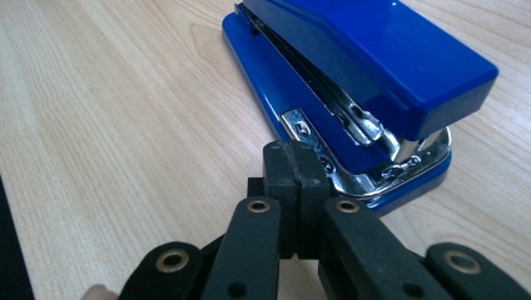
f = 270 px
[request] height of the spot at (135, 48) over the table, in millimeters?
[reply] around 0 millimeters
